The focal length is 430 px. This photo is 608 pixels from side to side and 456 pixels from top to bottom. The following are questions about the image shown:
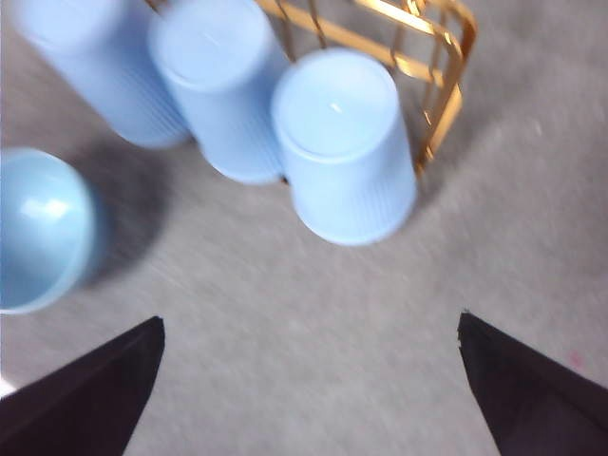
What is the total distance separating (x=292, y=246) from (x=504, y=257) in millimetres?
155

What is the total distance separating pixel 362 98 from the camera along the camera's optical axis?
0.621ft

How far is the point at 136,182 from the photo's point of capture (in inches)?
14.31

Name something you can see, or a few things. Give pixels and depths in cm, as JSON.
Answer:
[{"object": "rack", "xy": [446, 85], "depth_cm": 19.5}]

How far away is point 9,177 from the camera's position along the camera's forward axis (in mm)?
335

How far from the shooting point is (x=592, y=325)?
291 mm

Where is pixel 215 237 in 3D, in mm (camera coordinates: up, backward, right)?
(-9, -345, -78)

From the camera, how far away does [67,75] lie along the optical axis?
0.792 feet

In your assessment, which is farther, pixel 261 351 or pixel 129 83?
pixel 261 351

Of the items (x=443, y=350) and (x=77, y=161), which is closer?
(x=443, y=350)

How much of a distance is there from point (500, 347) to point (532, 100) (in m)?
0.27

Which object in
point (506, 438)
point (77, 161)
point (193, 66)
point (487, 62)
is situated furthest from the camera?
point (77, 161)

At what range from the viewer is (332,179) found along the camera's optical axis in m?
0.20

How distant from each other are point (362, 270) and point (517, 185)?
0.416 ft

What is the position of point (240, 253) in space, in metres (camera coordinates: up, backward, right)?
(-0.021, -0.340, -0.056)

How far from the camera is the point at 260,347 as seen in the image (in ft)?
1.07

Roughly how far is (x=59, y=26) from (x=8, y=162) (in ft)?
0.51

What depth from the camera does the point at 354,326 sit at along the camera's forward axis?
0.32 metres
